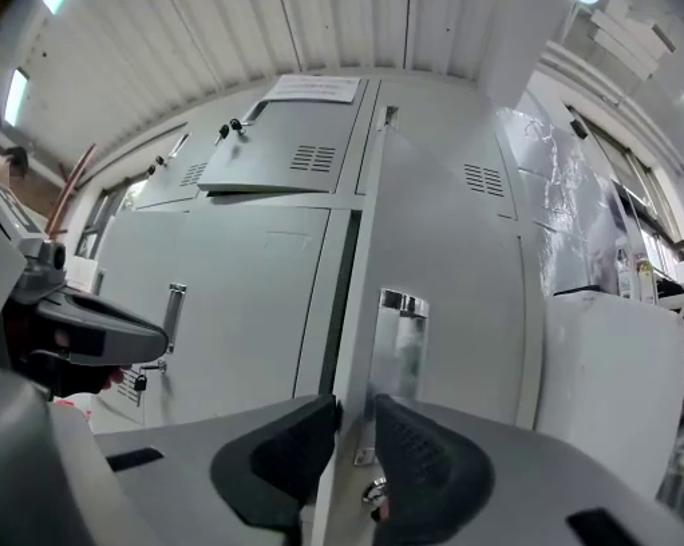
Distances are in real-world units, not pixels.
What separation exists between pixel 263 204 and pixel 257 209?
15 mm

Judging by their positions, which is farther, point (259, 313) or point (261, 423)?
point (259, 313)

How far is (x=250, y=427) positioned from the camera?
2.38 inches

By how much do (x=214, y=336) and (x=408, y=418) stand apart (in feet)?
0.923

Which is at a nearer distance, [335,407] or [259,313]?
[335,407]

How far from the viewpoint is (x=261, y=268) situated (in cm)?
28.1

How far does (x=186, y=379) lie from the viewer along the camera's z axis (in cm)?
24.1

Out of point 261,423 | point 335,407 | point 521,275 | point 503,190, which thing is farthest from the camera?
point 503,190

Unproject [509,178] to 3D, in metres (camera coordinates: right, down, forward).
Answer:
(0.299, -0.180, 0.290)

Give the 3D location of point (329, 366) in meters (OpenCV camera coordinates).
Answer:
(-0.016, 0.114, 0.234)

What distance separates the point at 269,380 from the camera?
23.3cm

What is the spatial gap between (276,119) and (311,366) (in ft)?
1.555

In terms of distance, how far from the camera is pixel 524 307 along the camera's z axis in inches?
7.86

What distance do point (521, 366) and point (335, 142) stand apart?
44.1cm

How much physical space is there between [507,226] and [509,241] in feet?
0.110

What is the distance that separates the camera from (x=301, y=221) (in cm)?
29.8

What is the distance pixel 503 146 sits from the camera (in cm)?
30.9

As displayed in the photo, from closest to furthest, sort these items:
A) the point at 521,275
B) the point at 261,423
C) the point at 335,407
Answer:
1. the point at 261,423
2. the point at 335,407
3. the point at 521,275

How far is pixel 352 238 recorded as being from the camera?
0.952ft

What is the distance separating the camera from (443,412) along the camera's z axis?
0.072m

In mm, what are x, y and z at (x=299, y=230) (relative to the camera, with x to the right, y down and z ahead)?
(-62, -62, 293)

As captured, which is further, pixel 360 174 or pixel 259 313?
pixel 360 174

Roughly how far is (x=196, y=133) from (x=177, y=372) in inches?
24.88
